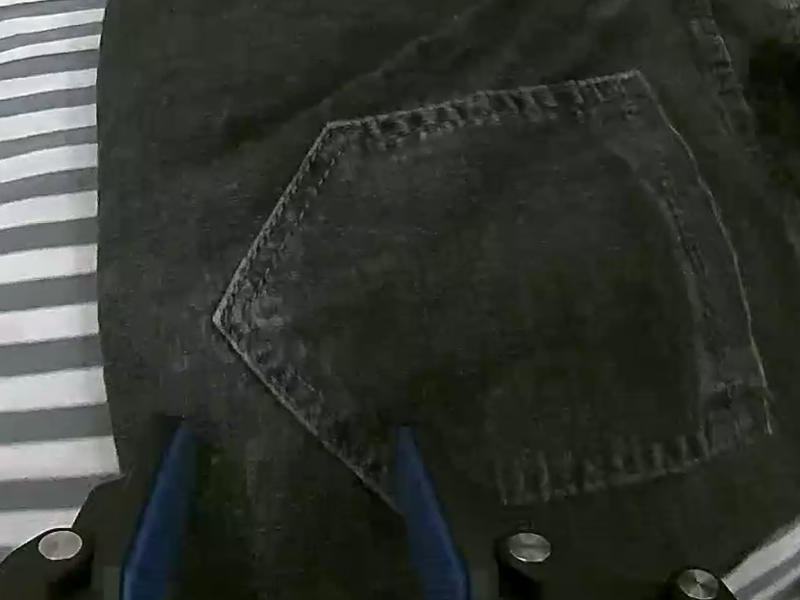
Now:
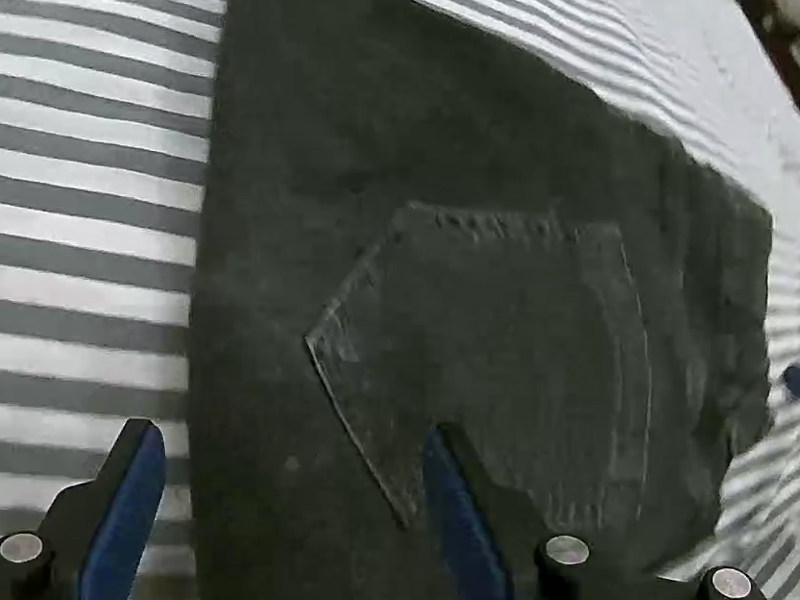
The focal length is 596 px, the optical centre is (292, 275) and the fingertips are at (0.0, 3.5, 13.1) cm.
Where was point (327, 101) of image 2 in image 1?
[220, 62]
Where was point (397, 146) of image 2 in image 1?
[310, 74]
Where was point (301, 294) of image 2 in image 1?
[201, 267]
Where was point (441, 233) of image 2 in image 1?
[375, 145]
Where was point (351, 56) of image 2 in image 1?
[243, 2]
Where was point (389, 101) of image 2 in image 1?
[296, 32]
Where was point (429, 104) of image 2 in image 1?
[347, 18]
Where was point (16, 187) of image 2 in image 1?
out of view
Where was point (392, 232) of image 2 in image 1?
[308, 164]
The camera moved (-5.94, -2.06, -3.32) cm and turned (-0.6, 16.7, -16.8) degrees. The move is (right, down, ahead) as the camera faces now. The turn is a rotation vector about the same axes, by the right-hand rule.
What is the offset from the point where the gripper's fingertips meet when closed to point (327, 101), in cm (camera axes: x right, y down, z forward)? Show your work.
In image 1: (220, 62)
Lens distortion: small
Without the rotation = (220, 62) rotated by (0.6, -16.7, 16.8) degrees = (107, 2)
Disparity in x = 107 − 327 = -220 px
Pixels from centre = 107 − 292 = -185 px
Depth = (focal length × move right − pixels from centre × move ahead) ÷ disparity = (596 × (-5.94) − (-185) × (-3.32)) ÷ (-220) = (-3540.24 − 614.2) ÷ (-220) = -4154.44 ÷ (-220) = 18.9 cm
Right of the camera ≈ 1.1 cm
Down from the camera ≈ -5.7 cm
From the fingertips = (right, down, depth) − fingertips = (1.1, -5.7, 18.9) − (0.0, 3.5, 13.1) = (1.1, -9.2, 5.8) cm
If I closed now, would that point be between the fingertips? no
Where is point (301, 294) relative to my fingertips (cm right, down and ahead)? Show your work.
In image 1: (201, 267)
Lens distortion: small
Without the rotation = (201, 267) rotated by (0.6, -16.7, 16.8) degrees = (20, 204)
Disparity in x = 20 − 301 = -281 px
Pixels from centre = 20 − 292 = -272 px
Depth = (focal length × move right − pixels from centre × move ahead) ÷ disparity = (596 × (-5.94) − (-272) × (-3.32)) ÷ (-281) = (-3540.24 − 903.04) ÷ (-281) = -4443.28 ÷ (-281) = 15.8 cm
Right of the camera = (x − centre x) × depth ÷ focal length = (301 − 292) × 15.8 ÷ 596 = 0.2 cm
Down from the camera = (y − centre y) × depth ÷ focal length = (294 − 275) × 15.8 ÷ 596 = 0.5 cm
From the fingertips = (right, down, depth) − fingertips = (0.2, 0.5, 15.8) − (0.0, 3.5, 13.1) = (0.2, -3.0, 2.7) cm
If I closed now, would that point be between the fingertips? no
